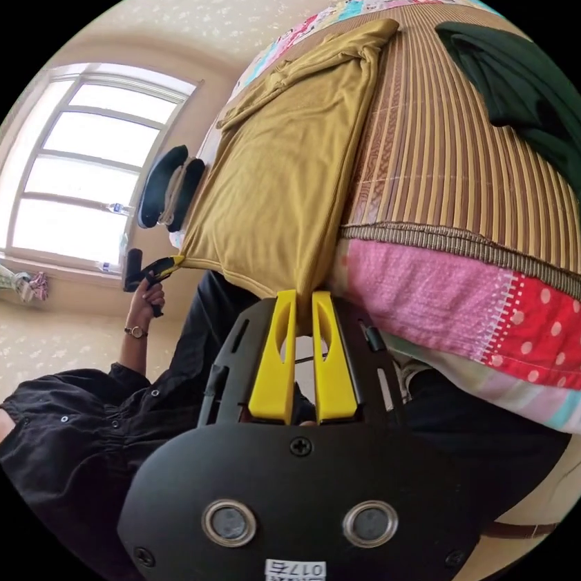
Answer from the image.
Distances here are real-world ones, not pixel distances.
Query: Can you measure the spot at pixel <249, 443> to the spot at pixel <335, 450>?
Result: Best guess: 2.4 cm.
Query: what is distance of the spot at pixel <331, 405> to the camera
Result: 5.9 cm.
Query: What is the distance between the camera and the spot at pixel <249, 443>?
Result: 4.3 cm, roughly.
Query: Distance of the spot at pixel <402, 443> relative to the spot at pixel <261, 456>?
Result: Looks like 4.0 cm.
Query: what's the real distance the spot at pixel <331, 405> to the spot at pixel <228, 460>
Result: Around 3.7 cm, point to point.
Query: The spot at pixel <343, 384> and the spot at pixel <402, 443>: which is further from the camera?
Result: My answer is the spot at pixel <343, 384>.
Query: How far away from the viewer does the spot at pixel <335, 450> sit?
Result: That's 4.0 cm.
Query: Need depth of the spot at pixel <261, 456> from the camera.
Result: Approximately 4.0 cm.
